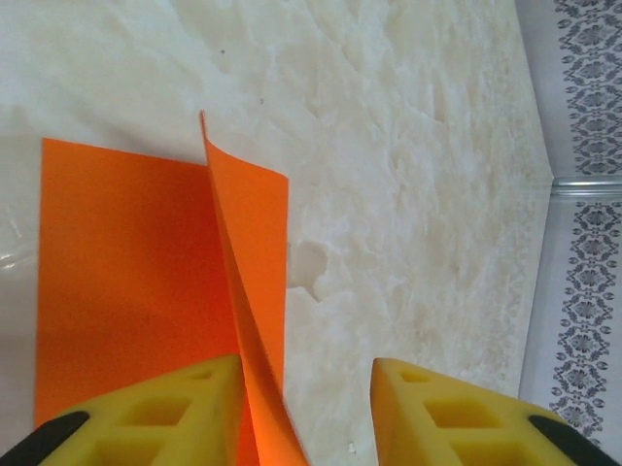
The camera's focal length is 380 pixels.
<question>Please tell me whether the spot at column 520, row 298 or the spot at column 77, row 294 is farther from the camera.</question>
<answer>the spot at column 520, row 298</answer>
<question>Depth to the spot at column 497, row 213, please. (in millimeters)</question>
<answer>450 mm</answer>
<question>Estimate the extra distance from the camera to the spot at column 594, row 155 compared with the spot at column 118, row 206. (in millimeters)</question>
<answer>547 mm</answer>
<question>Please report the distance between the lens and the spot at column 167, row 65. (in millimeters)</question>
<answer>130 mm</answer>
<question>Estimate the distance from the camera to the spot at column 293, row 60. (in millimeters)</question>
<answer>176 mm</answer>
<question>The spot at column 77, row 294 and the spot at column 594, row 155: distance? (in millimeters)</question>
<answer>818 mm</answer>
